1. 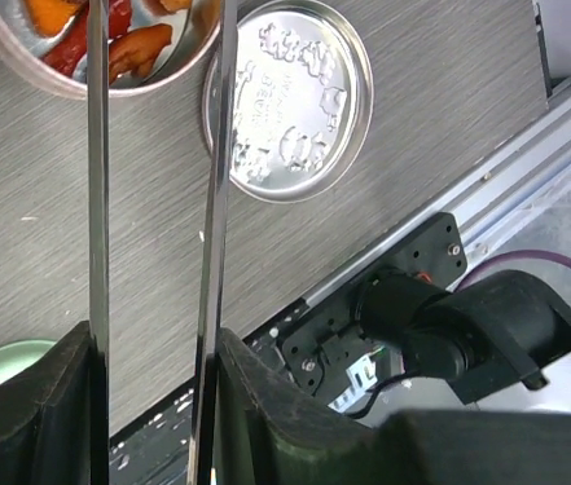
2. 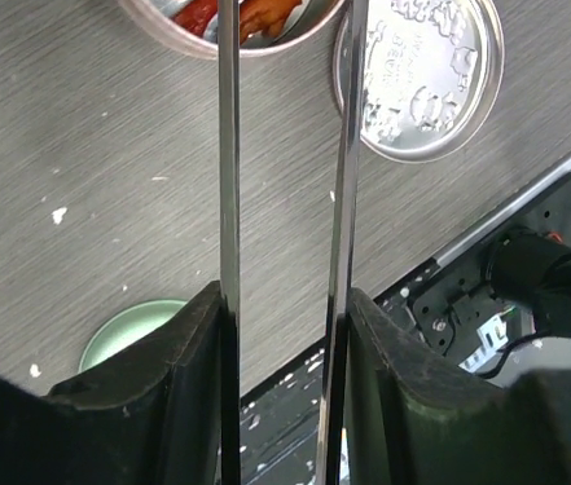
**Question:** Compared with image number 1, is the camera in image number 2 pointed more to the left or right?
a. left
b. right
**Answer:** a

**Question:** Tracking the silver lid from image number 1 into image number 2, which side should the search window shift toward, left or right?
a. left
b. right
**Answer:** b

